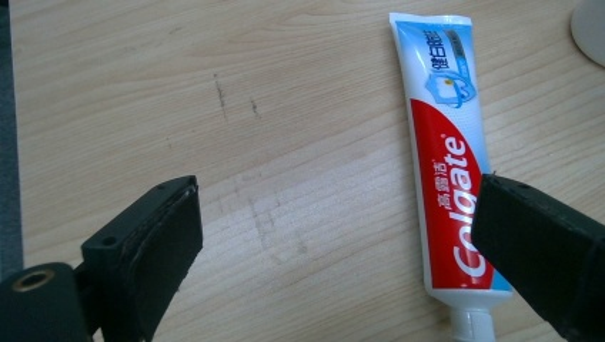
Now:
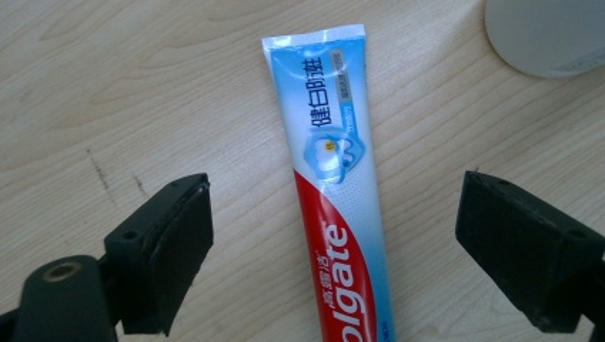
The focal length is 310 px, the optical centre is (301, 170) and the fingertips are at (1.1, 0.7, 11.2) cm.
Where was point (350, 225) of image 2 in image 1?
[467, 140]
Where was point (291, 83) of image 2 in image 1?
[414, 40]
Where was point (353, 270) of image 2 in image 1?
[470, 175]
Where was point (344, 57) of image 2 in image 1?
[457, 34]
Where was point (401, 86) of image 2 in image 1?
[499, 66]
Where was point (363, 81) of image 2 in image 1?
[472, 51]
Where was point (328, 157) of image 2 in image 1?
[447, 89]
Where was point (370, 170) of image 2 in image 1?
[478, 109]
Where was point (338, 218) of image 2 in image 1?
[457, 133]
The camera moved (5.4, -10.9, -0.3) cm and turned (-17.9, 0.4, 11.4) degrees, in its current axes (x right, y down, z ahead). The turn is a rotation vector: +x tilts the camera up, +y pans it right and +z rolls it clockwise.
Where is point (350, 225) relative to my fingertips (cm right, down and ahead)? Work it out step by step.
Same point in image 1: (467, 140)
Lens distortion: small
Without the rotation = (467, 140) rotated by (17.9, -0.4, -11.4) degrees = (461, 0)
Parallax in y = 0 - 225 = -225 px
Pixels from centre = 0 - 170 = -170 px
Depth = (focal length * move down - pixels from centre * move ahead) / parallax = (310 * (-10.9) - (-170) * (-0.3)) / (-225) = (-3379 - 51) / (-225) = -3430 / (-225) = 15.2 cm
Right of the camera = (x - centre x) * depth / focal length = (350 - 301) * 15.2 / 310 = 2.4 cm
Down from the camera = (y - centre y) * depth / focal length = (225 - 170) * 15.2 / 310 = 2.7 cm
From the fingertips = (right, down, depth) - fingertips = (2.4, 2.7, 15.2) - (1.1, 0.7, 11.2) = (1.3, 2.0, 4.0) cm
Would the fingertips close on that exact spot? no
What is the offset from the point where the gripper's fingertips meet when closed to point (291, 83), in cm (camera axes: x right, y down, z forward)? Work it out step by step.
Same point in image 1: (414, 40)
Lens distortion: small
Without the rotation = (414, 40) rotated by (17.9, -0.4, -11.4) degrees = (392, -122)
Parallax in y = -122 - 83 = -205 px
Pixels from centre = -122 - 170 = -292 px
Depth = (focal length * move down - pixels from centre * move ahead) / parallax = (310 * (-10.9) - (-292) * (-0.3)) / (-205) = (-3379 - 87.6) / (-205) = -3466.6 / (-205) = 16.9 cm
Right of the camera = (x - centre x) * depth / focal length = (291 - 301) * 16.9 / 310 = -0.5 cm
Down from the camera = (y - centre y) * depth / focal length = (83 - 170) * 16.9 / 310 = -4.7 cm
From the fingertips = (right, down, depth) - fingertips = (-0.5, -4.7, 16.9) - (1.1, 0.7, 11.2) = (-1.6, -5.4, 5.7) cm
Would the fingertips close on that exact spot? no
